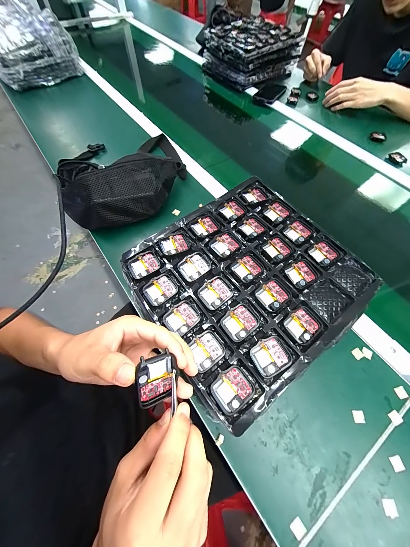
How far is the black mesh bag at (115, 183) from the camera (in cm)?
42.7
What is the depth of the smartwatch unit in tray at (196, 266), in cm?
28.6
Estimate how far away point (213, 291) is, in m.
0.265
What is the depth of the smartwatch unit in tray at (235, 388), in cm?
22.0
